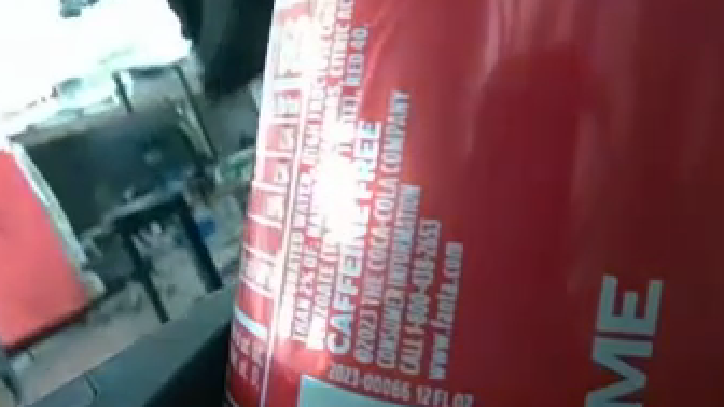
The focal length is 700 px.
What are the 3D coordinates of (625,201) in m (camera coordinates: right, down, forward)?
(0.025, 0.000, 0.065)

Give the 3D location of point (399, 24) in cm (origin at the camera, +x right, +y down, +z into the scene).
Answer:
(0.4, -1.8, 6.9)

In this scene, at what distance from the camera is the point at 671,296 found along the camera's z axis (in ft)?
0.218

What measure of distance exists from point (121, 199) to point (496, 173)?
5.133 metres

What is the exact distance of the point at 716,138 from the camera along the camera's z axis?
0.220 feet

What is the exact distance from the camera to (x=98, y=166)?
4832 millimetres

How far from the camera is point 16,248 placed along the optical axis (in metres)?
4.950

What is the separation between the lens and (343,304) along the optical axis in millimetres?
70

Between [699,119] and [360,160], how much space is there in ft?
0.110

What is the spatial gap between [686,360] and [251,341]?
1.80 inches

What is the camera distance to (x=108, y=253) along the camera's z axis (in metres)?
4.920

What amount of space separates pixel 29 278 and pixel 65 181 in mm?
779

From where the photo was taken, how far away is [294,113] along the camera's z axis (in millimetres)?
77

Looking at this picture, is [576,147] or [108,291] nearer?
[576,147]

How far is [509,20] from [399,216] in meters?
0.021

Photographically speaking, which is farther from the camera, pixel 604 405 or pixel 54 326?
pixel 54 326

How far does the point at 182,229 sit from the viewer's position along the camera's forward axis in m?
5.003

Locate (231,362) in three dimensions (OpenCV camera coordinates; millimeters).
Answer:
(-15, 19, 83)

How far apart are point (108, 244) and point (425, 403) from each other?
5146 millimetres

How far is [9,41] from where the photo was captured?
485.6 centimetres
